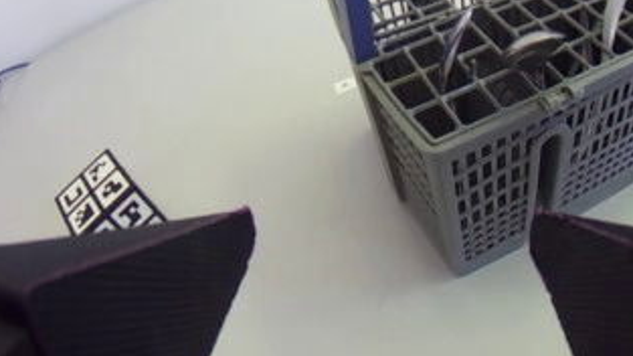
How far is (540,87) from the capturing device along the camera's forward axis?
0.522ft

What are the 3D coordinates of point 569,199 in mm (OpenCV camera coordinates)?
(136, 15, 223)

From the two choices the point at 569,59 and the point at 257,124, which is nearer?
the point at 569,59

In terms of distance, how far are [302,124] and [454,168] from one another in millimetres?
209

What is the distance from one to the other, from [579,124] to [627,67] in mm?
34

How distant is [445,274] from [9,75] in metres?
0.787

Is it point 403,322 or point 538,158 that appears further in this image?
point 403,322

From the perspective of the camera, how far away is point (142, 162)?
0.400m

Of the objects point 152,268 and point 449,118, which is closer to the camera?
point 152,268

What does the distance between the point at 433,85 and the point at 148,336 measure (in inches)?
5.76

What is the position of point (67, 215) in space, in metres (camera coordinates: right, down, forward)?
(-0.180, 0.032, 0.296)

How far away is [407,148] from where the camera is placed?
183mm

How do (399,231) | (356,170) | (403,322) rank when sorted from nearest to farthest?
1. (403,322)
2. (399,231)
3. (356,170)

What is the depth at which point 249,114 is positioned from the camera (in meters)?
0.395

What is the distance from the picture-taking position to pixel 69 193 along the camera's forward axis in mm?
310

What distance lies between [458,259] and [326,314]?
0.084 meters

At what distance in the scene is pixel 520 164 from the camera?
184 millimetres

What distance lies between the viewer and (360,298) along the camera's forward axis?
26.2 cm

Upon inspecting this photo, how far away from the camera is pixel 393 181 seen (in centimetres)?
27.9

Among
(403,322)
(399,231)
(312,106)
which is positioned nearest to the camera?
(403,322)

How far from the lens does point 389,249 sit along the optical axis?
0.903ft

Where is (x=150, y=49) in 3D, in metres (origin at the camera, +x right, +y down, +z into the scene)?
(-0.213, -0.152, 0.535)

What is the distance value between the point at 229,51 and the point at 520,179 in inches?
14.24
